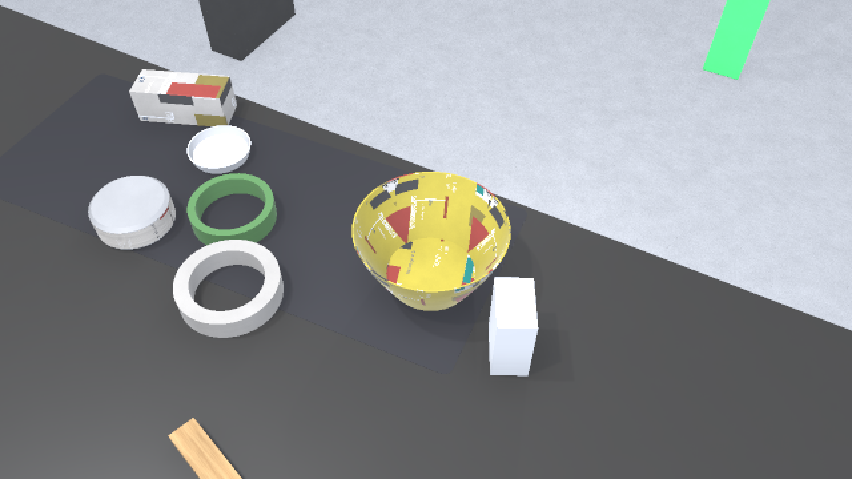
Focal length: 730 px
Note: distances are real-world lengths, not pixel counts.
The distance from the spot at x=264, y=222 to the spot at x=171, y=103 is 23 cm.
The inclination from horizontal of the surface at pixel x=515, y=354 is 90°.
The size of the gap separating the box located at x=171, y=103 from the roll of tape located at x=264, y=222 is 11 cm.
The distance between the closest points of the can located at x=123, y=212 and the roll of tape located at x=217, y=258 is 6 cm.
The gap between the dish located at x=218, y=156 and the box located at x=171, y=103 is 1 cm.
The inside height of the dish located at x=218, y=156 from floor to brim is 1 cm.
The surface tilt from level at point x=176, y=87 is 1°.
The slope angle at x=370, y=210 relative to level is 71°.
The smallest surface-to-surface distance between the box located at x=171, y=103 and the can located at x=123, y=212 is 12 cm.
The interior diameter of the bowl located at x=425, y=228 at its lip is 15 cm.
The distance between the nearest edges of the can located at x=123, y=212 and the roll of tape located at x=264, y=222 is 2 cm.
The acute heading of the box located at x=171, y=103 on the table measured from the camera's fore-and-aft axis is 84°.
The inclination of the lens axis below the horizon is 50°.
